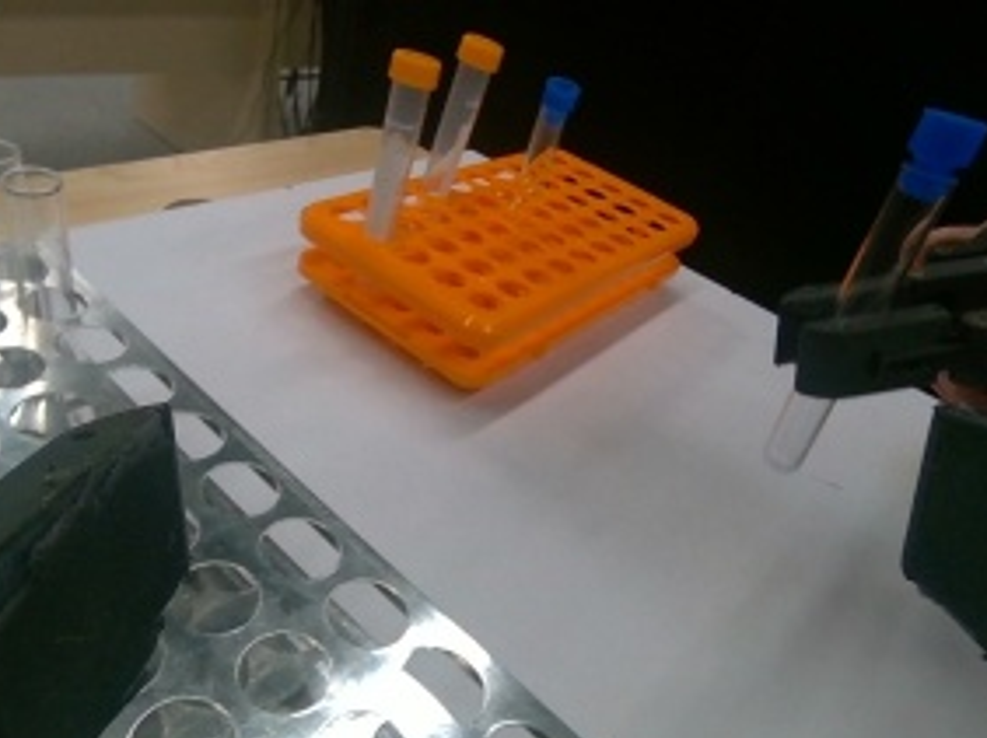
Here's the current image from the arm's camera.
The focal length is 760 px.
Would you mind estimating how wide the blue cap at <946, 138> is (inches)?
around 0.6 inches
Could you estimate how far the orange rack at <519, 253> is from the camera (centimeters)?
around 39.1 centimeters
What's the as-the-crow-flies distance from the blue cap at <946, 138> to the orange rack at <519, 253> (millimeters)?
around 220 millimeters
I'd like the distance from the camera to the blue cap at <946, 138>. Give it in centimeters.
around 19.3 centimeters
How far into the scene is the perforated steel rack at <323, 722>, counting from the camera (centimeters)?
around 14.9 centimeters
